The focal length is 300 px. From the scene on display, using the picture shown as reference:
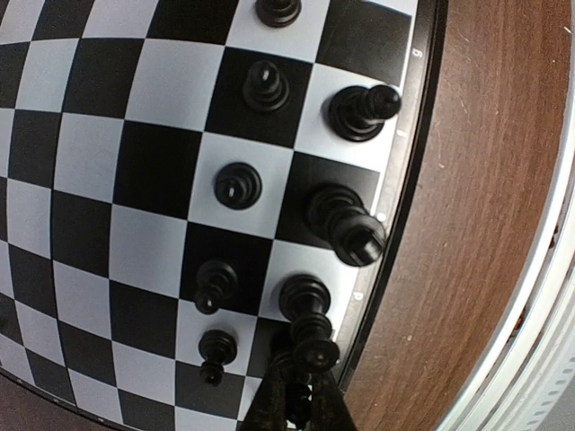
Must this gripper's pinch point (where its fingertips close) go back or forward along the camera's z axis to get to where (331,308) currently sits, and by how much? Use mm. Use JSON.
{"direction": "forward", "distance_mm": 19}

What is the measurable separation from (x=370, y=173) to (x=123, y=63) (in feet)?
0.328

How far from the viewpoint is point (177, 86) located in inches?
3.64

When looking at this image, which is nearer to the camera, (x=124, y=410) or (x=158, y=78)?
(x=158, y=78)

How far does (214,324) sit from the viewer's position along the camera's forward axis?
112mm

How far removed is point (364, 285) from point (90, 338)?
12.5 centimetres

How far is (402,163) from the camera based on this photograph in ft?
0.336

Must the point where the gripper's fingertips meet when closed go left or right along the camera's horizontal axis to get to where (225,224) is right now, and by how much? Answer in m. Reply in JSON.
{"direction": "left", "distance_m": 0.026}

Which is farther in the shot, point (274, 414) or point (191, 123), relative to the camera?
point (191, 123)

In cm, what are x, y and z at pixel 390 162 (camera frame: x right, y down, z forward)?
(3.3, -2.2, 10.2)

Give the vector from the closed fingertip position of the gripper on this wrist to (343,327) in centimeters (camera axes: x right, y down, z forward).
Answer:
(1.8, -1.2, 2.2)

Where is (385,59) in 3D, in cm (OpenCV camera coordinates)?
(3.2, -5.9, 9.4)

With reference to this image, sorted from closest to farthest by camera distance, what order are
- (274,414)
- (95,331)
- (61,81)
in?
(274,414), (61,81), (95,331)

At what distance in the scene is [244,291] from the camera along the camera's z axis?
109mm

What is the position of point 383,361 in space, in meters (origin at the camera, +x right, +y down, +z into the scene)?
(0.045, 0.070, 0.140)

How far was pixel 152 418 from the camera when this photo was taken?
0.124 metres

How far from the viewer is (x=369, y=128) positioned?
0.294ft

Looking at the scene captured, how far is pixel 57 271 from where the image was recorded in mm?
105

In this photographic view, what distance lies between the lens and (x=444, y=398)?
0.150 meters

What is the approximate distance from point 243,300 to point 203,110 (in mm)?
70

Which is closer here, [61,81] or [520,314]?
[61,81]

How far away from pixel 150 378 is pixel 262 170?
108mm

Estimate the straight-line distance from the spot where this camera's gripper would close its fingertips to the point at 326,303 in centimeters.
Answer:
2.9

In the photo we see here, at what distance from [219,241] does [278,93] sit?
5.4 cm

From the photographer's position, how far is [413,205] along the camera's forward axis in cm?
12.3

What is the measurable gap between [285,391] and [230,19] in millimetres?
125

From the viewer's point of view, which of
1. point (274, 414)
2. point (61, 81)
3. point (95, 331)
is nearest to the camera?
point (274, 414)
